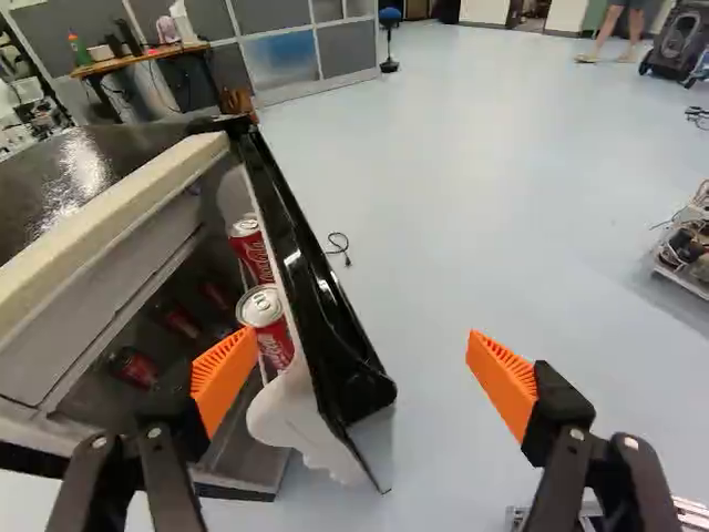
Let me know the depth of the floor at (465, 200). (Unit: metres)
1.63

